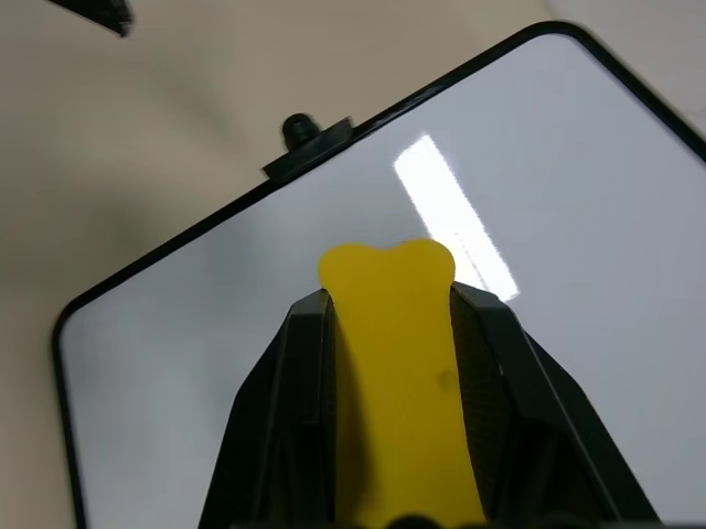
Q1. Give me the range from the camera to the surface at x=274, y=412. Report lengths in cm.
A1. 6.3

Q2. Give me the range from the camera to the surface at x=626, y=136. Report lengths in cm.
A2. 11.8

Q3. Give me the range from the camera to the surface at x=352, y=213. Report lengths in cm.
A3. 12.9

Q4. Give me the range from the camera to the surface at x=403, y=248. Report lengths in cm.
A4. 10.3

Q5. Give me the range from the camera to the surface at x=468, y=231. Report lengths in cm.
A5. 12.1

